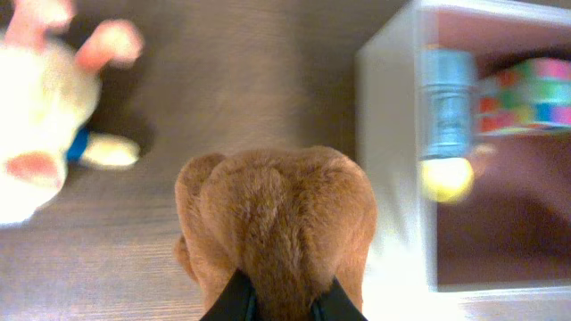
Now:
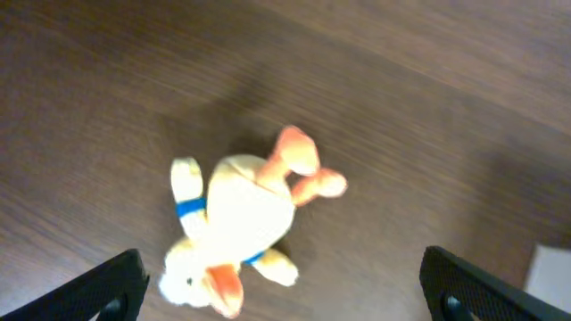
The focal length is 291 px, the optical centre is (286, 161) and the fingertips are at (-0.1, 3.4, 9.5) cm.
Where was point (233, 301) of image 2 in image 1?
[45, 181]
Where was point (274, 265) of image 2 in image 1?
[111, 149]
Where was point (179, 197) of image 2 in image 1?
out of view
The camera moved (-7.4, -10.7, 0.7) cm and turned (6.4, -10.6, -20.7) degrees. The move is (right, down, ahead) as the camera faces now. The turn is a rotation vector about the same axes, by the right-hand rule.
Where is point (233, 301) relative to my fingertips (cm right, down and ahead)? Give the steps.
Match in image 1: (45, 181)
Lens distortion: small
Corrected for the turn = (45, 181) rotated by (-6.4, 10.6, 20.7) degrees = (126, 141)
Disparity in y = 141 - 301 = -160 px
Pixels from centre = 141 - 161 = -20 px
Depth = (focal length × move down - pixels from centre × move ahead) / disparity = (291 × (-10.7) - (-20) × 0.7) / (-160) = (-3113.7 - (-14)) / (-160) = -3099.7 / (-160) = 19.4 cm
Right of the camera ≈ -3.6 cm
Down from the camera ≈ 9.5 cm
From the fingertips = (right, down, depth) - fingertips = (-3.6, 9.5, 19.4) - (-0.1, 3.4, 9.5) = (-3.5, 6.1, 9.9) cm
If I closed now, would that point be between the fingertips? no
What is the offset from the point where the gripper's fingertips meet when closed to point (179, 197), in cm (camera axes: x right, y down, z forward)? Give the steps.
Match in image 1: out of view, so can't triangulate
Depth by eye ≈ 19.8 cm
Right of the camera = (x - centre x) × depth / focal length = (179 - 286) × 19.8 / 291 = -7.3 cm
Down from the camera = (y - centre y) × depth / focal length = (197 - 161) × 19.8 / 291 = 2.4 cm
From the fingertips = (right, down, depth) - fingertips = (-7.3, 2.4, 19.8) - (-0.1, 3.4, 9.5) = (-7.2, -1.0, 10.3) cm
If I closed now, would that point be between the fingertips? no
